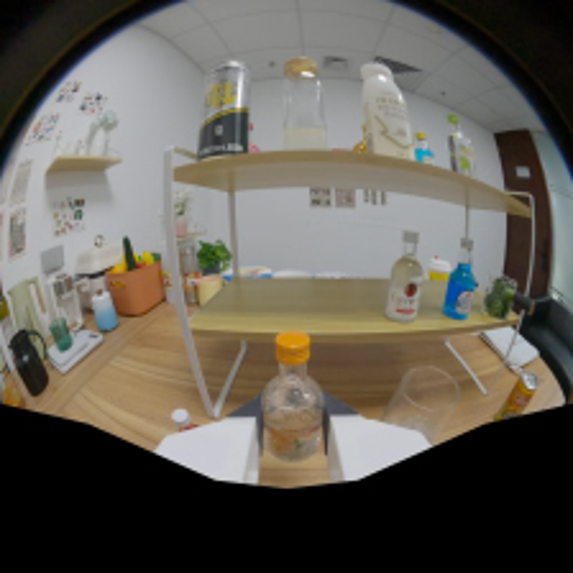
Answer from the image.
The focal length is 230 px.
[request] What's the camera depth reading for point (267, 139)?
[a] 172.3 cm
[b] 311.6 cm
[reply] a
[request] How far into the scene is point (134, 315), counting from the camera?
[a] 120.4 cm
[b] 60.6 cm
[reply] b
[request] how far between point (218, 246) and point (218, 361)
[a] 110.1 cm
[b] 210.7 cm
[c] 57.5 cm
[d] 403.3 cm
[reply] a
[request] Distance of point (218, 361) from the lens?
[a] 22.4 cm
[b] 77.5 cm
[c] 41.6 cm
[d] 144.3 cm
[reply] c
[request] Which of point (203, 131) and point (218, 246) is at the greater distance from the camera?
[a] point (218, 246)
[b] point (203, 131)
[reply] a
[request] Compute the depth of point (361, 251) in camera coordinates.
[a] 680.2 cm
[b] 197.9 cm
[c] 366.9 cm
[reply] b
